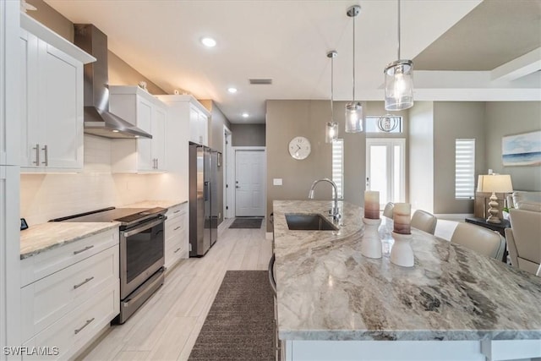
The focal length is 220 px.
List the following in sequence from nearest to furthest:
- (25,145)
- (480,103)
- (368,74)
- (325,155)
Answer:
(25,145) < (368,74) < (325,155) < (480,103)

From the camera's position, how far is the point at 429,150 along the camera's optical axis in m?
6.19

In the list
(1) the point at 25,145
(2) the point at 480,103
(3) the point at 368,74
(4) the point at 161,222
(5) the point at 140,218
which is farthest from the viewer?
(2) the point at 480,103

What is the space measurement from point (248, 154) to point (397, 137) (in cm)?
481

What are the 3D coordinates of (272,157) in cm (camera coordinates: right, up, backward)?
(4, 47, -457)

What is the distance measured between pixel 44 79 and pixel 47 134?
0.39 metres

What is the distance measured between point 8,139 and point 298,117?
4095 mm

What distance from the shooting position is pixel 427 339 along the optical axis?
587mm

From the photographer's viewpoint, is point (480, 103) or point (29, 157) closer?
point (29, 157)

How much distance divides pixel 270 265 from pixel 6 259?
1.29 m

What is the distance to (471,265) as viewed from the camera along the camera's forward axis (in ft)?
3.42

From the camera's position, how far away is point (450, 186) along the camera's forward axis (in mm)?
6086

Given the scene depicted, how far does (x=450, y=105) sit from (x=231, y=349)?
766 cm

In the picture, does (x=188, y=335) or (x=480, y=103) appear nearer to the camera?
(x=188, y=335)

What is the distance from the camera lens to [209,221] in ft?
12.9

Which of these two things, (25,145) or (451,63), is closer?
(25,145)

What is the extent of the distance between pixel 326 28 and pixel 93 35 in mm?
2398

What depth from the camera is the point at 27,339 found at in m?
1.20

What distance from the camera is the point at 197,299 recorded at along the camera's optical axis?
2377 millimetres

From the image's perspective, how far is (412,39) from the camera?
95.9 inches

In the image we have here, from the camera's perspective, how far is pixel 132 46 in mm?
2629

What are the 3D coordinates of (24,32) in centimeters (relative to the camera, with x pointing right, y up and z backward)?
(-160, 96, -143)

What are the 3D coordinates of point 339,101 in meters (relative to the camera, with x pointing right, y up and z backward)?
(1.44, 1.64, -4.59)
